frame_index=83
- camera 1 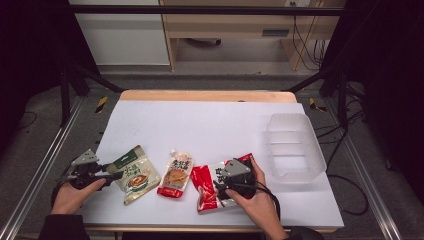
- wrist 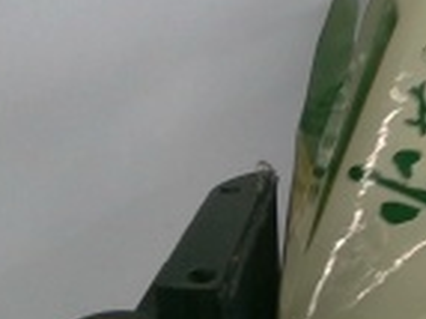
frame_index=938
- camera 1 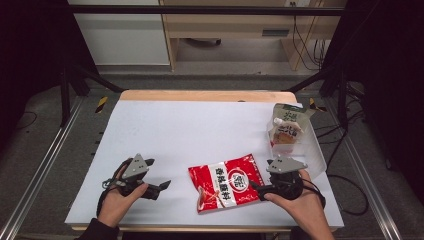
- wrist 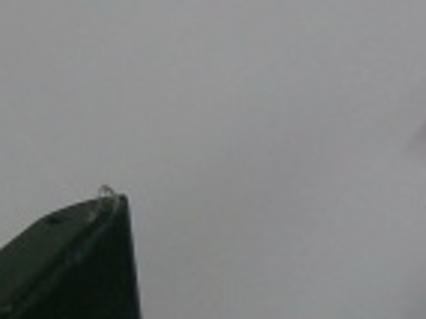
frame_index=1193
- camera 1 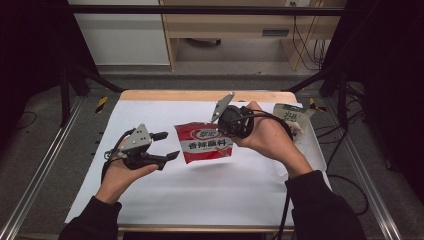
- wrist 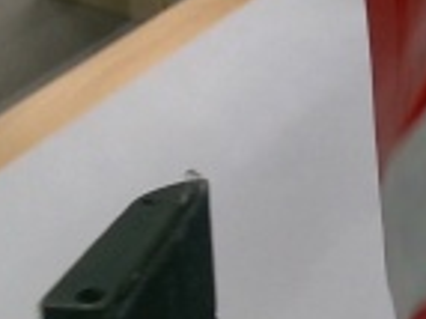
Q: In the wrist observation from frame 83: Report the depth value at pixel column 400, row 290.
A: 12.0 centimeters
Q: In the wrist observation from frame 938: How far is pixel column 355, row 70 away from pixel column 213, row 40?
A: 5.7 centimeters
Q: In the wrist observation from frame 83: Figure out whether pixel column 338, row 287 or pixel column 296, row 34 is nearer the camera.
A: pixel column 338, row 287
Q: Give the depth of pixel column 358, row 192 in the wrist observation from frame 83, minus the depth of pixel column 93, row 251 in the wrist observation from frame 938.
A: 4.7 centimeters
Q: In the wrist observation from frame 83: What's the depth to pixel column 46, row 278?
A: 13.3 centimeters
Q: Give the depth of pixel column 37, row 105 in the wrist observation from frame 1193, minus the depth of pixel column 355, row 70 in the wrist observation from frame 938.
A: 29.2 centimeters
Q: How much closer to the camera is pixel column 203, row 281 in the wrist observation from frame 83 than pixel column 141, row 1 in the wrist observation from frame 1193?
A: 171.8 centimeters
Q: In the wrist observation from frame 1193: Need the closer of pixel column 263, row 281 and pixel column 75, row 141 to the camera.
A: pixel column 263, row 281
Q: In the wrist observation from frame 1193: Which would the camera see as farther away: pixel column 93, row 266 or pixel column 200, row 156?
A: pixel column 200, row 156
